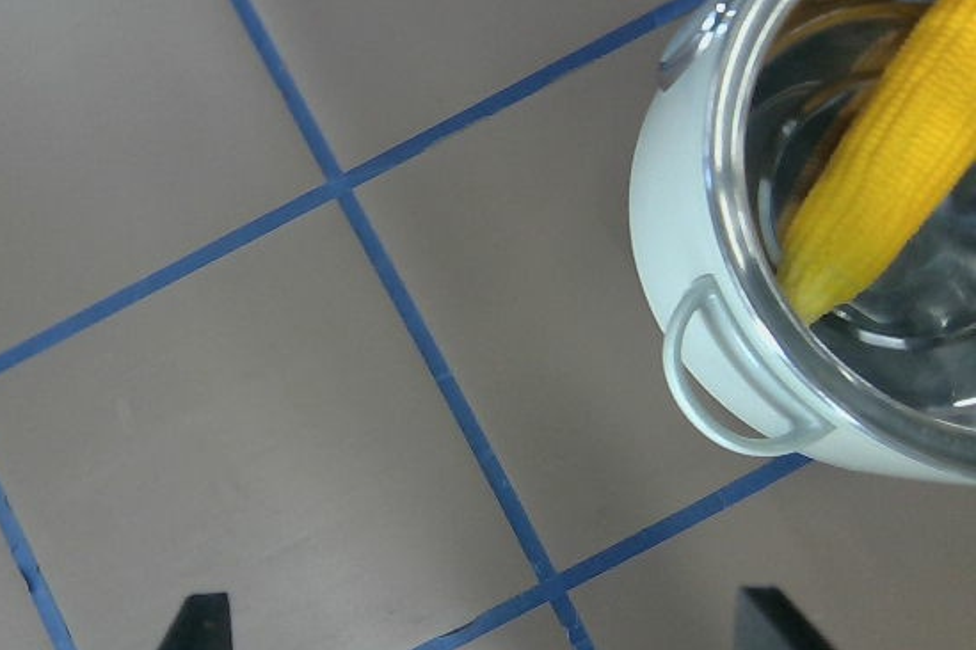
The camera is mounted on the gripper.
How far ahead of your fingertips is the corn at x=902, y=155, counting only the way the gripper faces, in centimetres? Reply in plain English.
To be level with the corn at x=902, y=155, the gripper must still advance 19.1 cm.
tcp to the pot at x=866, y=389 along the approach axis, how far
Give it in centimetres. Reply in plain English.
The forward offset of the pot at x=866, y=389 from the gripper's fingertips along the tool axis is 13.4 cm.
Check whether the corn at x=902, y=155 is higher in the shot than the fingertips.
Yes.
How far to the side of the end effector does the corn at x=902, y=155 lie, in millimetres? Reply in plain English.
Centering the tool tip on the corn at x=902, y=155 calls for a sideways translation of 191 mm right.
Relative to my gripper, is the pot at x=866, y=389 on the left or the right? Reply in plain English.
Relative to the end effector, the pot at x=866, y=389 falls on the right.
